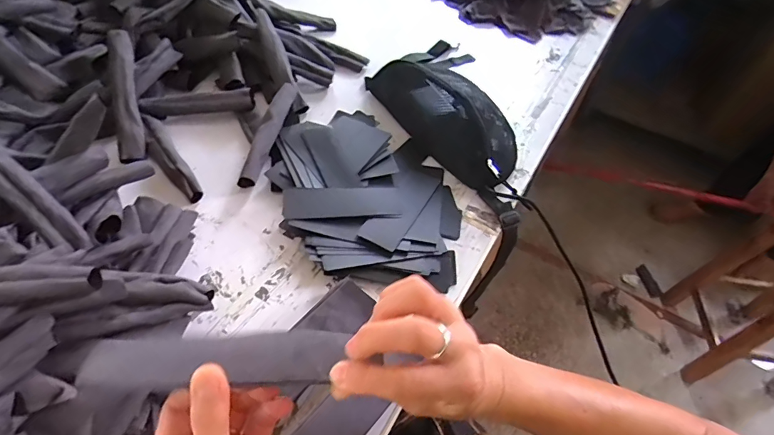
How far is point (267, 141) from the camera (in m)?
0.600
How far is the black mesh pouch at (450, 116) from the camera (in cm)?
64.9
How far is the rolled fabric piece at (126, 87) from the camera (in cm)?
59.8
